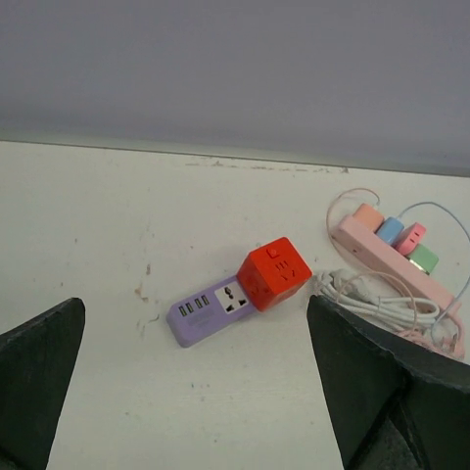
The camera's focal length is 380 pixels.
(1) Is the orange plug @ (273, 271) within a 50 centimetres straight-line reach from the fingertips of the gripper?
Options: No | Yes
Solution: Yes
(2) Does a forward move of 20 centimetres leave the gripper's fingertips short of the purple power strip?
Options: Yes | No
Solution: No
